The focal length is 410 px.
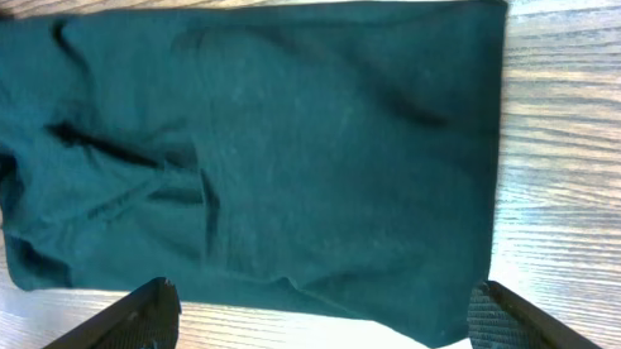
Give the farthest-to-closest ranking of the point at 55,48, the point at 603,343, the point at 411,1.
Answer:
the point at 55,48 > the point at 603,343 > the point at 411,1

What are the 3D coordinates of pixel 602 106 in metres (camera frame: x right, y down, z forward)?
(0.140, -0.032, 0.189)

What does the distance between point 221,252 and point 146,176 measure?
0.251ft

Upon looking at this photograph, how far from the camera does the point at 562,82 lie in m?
0.192

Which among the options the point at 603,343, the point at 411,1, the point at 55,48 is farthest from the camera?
the point at 55,48

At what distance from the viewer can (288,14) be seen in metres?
0.226

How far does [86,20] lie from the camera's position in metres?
0.269

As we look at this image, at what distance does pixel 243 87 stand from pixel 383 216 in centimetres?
11.2

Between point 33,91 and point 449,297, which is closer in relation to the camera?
point 449,297

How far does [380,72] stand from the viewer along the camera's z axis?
0.215 metres

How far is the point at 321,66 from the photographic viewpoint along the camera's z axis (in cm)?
22.2

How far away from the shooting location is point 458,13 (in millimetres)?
193

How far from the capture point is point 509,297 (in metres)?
0.080

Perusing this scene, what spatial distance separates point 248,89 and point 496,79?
0.448 feet

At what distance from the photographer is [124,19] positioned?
10.24 inches

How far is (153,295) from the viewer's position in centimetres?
8.6

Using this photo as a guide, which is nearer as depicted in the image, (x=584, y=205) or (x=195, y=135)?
(x=584, y=205)

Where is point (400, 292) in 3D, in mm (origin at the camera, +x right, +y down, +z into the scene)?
(57, 74, 262)

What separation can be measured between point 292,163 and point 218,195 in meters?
0.064

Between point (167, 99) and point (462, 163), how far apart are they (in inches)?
7.37

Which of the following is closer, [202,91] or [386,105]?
[386,105]

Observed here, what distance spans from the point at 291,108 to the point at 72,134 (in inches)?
7.15

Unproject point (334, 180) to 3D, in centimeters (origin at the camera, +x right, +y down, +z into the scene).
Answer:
(1.4, 0.3, 24.3)
